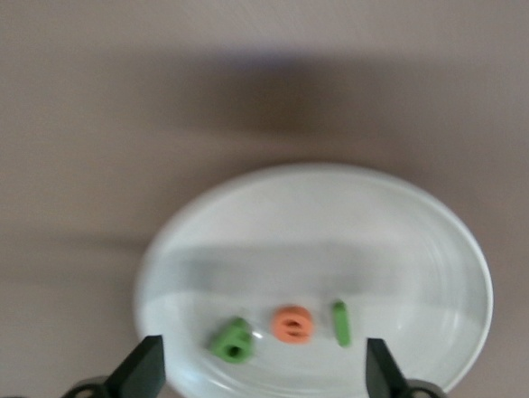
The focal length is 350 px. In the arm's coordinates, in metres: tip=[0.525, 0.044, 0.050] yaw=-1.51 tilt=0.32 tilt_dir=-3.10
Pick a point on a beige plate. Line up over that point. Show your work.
Beige plate: pixel (317, 289)
Spot straight below the gripper: (272, 282)
Error right in the picture ≈ 0.027 m
Error up in the picture ≈ -0.006 m
Picture right, in the arm's axes = (cos(yaw), sin(yaw)) = (cos(-1.51), sin(-1.51)) = (0.061, -0.998)
Picture up, in the arm's axes = (-sin(yaw), cos(yaw)) = (0.998, 0.061)
Move = error right * picture right + error up * picture up = 0.027 * (0.061, -0.998) + (-0.006) * (0.998, 0.061) = (-0.004, -0.027) m
New position = tip + move = (0.525, 0.044) + (-0.004, -0.027) = (0.521, 0.017) m
Length of the move = sqrt((-0.004)^2 + (-0.027)^2) = 0.027 m
Already lined up (within 0.02 m)? 0.027 >= 0.02, so no
